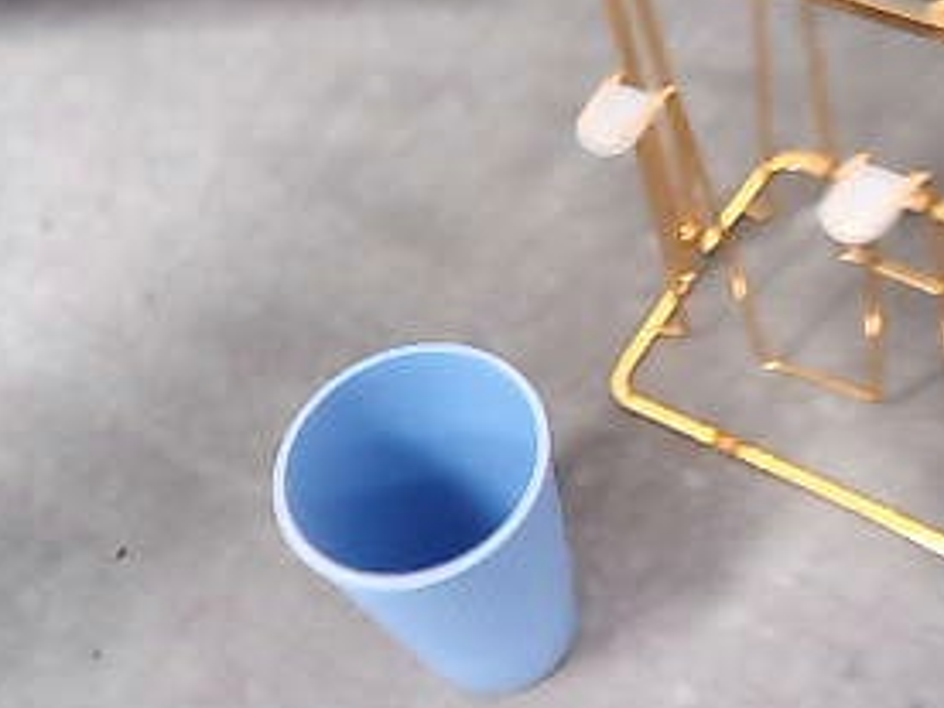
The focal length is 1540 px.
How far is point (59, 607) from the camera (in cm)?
58.0
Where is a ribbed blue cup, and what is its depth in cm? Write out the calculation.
Position in the image: (415, 480)
Edge pixels: (393, 351), (445, 675)
Apparent size = sqrt((445 - 393)^2 + (675 - 351)^2) = 328 px
Actual size: about 10.6 cm
Depth = focal length * actual size / apparent size = 1540 * 10.6 / 328 = 49.8 cm
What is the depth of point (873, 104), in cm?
61.2
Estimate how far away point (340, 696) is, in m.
0.539
